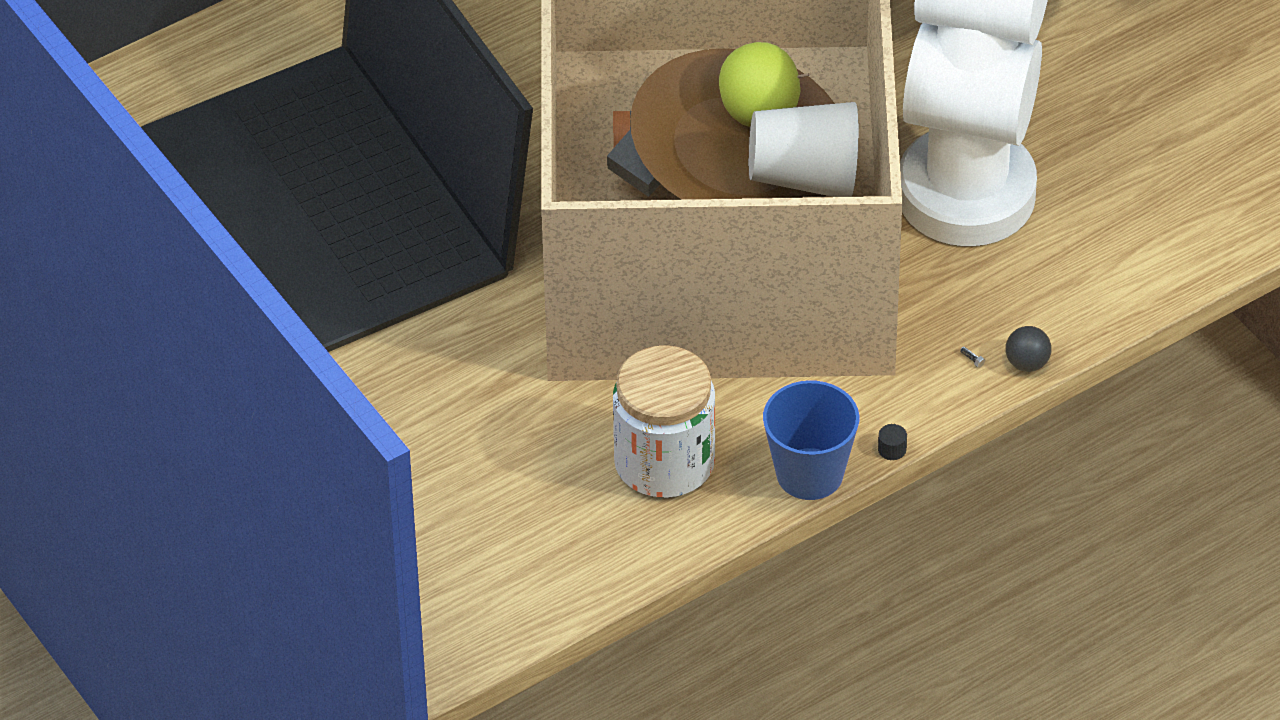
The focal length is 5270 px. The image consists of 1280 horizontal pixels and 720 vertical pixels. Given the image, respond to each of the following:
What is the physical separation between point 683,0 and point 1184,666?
898 mm

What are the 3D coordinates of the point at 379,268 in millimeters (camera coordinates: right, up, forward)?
(-228, 80, 4616)

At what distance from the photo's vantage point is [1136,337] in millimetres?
4572

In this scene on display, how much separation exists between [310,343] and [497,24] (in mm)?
793

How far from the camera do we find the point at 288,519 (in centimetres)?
430.8

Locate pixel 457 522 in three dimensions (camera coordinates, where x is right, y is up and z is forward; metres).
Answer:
(-0.154, -0.137, 4.445)

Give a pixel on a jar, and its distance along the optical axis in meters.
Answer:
[664, 421], 4.383 meters

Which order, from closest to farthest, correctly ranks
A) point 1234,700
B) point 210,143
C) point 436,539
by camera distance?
1. point 436,539
2. point 210,143
3. point 1234,700

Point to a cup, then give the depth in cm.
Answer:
[806,148], 452.9 cm

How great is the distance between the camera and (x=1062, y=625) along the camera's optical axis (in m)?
5.20

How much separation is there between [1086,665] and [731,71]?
2.847ft

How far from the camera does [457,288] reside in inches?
181.14

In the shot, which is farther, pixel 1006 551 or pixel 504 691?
pixel 1006 551

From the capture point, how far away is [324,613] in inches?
170.76

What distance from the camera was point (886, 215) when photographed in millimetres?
4391

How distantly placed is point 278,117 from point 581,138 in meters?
0.27

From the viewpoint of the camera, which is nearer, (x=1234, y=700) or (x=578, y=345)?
(x=578, y=345)

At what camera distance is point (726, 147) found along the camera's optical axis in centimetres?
462.5

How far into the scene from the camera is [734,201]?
14.380 feet
